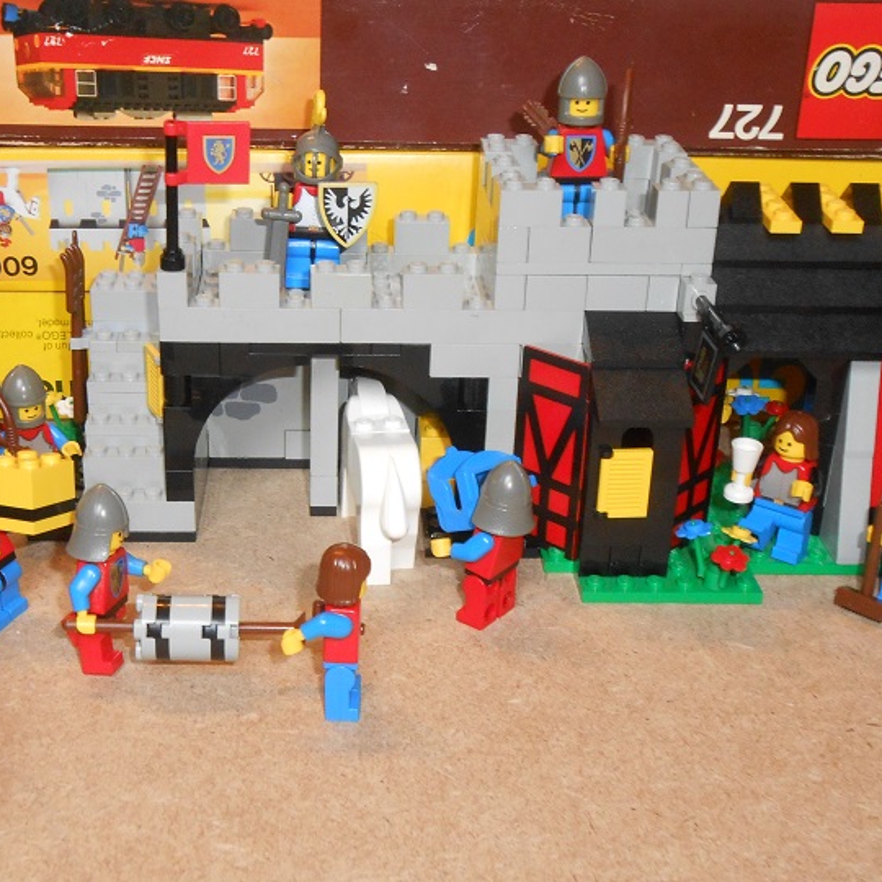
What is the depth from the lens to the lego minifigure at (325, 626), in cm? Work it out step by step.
Edge pixels: (338, 543), (326, 720)
Real size parallel to the image plane ≈ 4.1 cm
Size in the image = √((338 − 326)² + (720 − 543)²) = 177 px
Focal length ≈ 1430 px
Distance = focal length × real size / size in the image = 1430 × 4.1 / 177 = 33.1 cm
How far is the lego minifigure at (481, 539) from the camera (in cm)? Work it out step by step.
Edge pixels: (452, 449), (487, 627)
Real size parallel to the image plane ≈ 4.6 cm
Size in the image = √((487 − 452)² + (627 − 449)²) = 181 px
Distance = focal length × real size / size in the image = 1430 × 4.6 / 181 = 36.3 cm
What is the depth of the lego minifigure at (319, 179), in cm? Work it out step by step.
Edge pixels: (320, 90), (288, 291)
Real size parallel to the image plane ≈ 5.3 cm
Size in the image = √((320 − 288)² + (291 − 90)²) = 204 px
Distance = focal length × real size / size in the image = 1430 × 5.3 / 204 = 37.2 cm
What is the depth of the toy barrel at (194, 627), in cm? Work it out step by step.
Edge pixels: (63, 618), (294, 625)
Real size parallel to the image plane ≈ 5.3 cm
Size in the image = √((294 − 63)² + (625 − 618)²) = 231 px
Distance = focal length × real size / size in the image = 1430 × 5.3 / 231 = 32.8 cm
